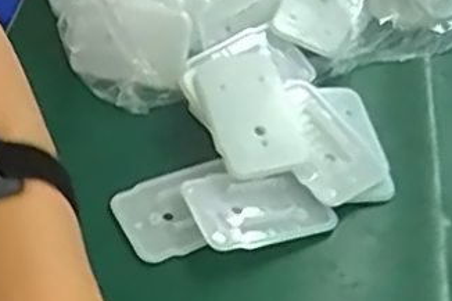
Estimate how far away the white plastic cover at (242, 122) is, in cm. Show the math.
Edge pixels: (221, 56), (275, 174)
True size ≈ 6.5 cm
Apparent size = √((275 − 221)² + (174 − 56)²) = 130 px
Focal length ≈ 790 px
Depth = focal length × true size / apparent size = 790 × 6.5 / 130 = 39.5 cm
